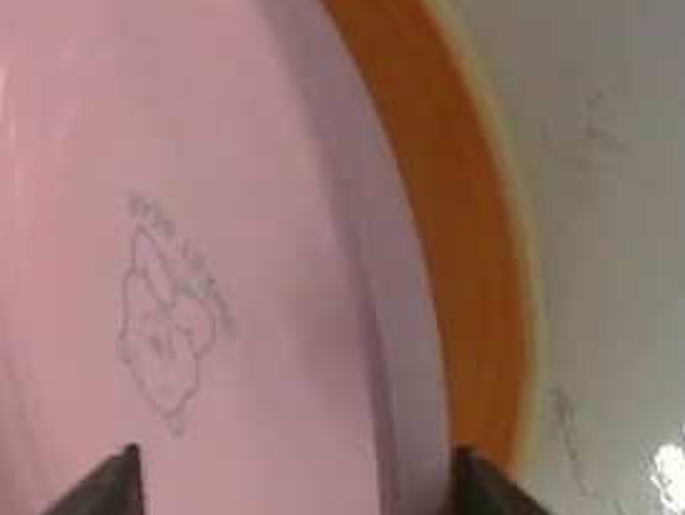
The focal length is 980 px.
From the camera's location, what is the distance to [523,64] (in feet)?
0.57

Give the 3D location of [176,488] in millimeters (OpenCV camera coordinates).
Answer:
(-34, 47, 195)

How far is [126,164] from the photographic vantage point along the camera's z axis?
186 millimetres

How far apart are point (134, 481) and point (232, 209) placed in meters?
0.05

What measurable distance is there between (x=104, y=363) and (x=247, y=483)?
0.05 m

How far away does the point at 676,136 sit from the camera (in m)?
0.16

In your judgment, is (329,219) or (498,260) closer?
(329,219)

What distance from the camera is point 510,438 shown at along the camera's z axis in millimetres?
172

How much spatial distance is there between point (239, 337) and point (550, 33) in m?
0.07

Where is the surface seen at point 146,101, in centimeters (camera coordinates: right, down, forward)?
(-3.4, -2.7, 17.4)

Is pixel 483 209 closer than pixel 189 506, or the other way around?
pixel 483 209

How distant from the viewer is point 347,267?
0.393ft

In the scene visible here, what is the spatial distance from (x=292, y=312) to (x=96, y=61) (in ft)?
0.20

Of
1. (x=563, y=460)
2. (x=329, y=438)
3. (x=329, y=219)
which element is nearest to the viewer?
(x=329, y=219)

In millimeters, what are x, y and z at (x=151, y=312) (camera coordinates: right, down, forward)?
(-38, 11, 193)

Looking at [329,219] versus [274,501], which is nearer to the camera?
[329,219]

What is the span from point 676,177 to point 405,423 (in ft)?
0.24

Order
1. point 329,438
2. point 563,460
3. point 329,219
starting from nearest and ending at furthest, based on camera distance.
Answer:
point 329,219 → point 329,438 → point 563,460

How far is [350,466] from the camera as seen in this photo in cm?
15.2

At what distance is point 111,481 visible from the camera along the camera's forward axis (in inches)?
5.03

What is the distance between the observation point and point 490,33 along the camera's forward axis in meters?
0.18

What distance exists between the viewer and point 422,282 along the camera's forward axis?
126 mm
